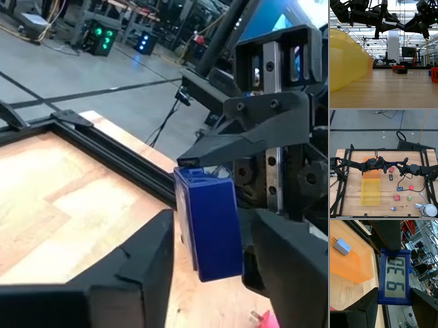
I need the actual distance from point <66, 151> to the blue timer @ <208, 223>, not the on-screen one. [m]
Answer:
0.46 meters
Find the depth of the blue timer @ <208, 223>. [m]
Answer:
0.10 meters
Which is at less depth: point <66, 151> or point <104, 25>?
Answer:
Point <66, 151>
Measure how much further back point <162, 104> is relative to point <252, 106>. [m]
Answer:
4.10 meters
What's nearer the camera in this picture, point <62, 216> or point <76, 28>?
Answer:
Point <62, 216>
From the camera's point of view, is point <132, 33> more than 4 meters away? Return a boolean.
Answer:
True
